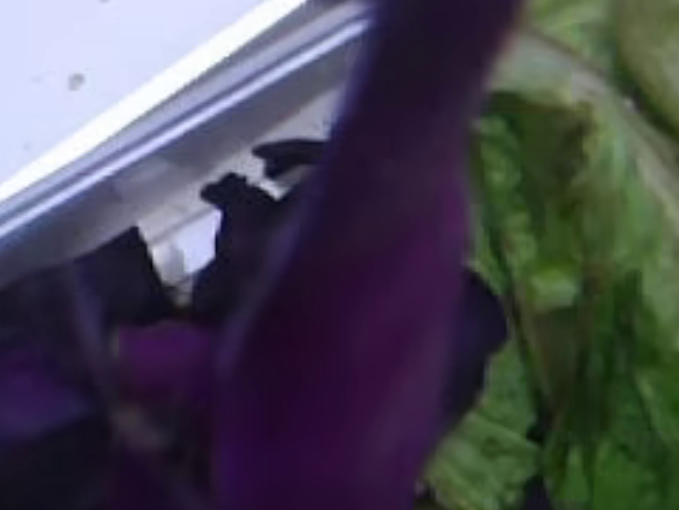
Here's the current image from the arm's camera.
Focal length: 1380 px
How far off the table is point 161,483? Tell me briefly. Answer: It's 3.2cm up.
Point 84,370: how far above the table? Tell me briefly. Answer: Its height is 3.4cm.
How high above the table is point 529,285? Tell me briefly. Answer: It's 2.4cm up.
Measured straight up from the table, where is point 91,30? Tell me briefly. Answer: Its height is 0.0cm.
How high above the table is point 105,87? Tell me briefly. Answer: It's 0.0cm up.
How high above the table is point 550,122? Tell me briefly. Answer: Its height is 3.4cm.
